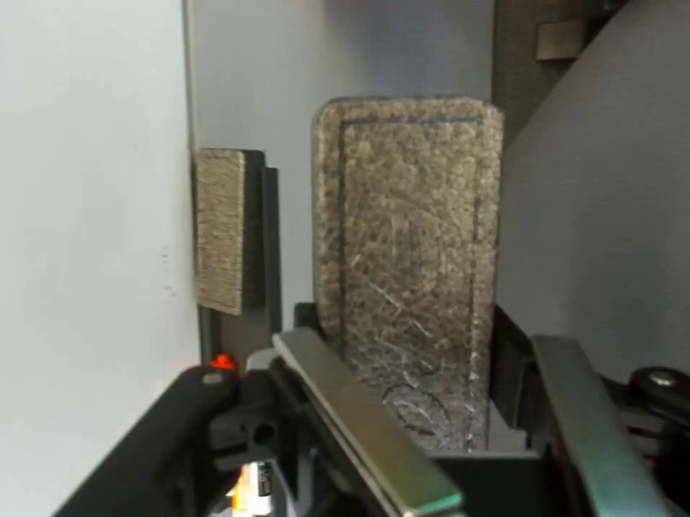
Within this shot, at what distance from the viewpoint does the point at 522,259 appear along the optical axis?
0.466 metres

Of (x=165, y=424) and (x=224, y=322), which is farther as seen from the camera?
(x=224, y=322)

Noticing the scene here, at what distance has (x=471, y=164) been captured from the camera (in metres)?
0.140

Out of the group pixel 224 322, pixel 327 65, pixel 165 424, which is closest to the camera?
pixel 165 424

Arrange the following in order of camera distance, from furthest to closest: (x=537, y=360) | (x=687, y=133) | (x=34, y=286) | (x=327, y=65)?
(x=327, y=65), (x=687, y=133), (x=34, y=286), (x=537, y=360)

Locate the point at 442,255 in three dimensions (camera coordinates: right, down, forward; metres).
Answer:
(0.026, -0.001, 0.145)

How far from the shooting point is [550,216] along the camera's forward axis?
0.453m

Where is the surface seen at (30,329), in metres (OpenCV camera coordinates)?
(-0.203, 0.046, 0.326)

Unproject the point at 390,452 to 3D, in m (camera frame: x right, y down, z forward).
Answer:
(0.007, 0.031, 0.085)

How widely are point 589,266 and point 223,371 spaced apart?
0.393m

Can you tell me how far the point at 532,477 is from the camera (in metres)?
0.091

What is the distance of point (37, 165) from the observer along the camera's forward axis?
32.2cm

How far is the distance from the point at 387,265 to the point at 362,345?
0.024m

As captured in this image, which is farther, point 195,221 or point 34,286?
point 195,221

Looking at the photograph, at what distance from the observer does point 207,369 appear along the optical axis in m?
0.112

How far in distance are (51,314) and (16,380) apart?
46 mm

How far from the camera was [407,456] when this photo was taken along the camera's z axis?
84 millimetres

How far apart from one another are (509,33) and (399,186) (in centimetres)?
125.5

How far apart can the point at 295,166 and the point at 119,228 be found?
242 mm

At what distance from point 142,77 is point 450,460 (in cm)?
38.7

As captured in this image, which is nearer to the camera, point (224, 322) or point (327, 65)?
point (224, 322)

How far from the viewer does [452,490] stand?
74mm

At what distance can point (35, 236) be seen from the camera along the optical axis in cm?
32.4
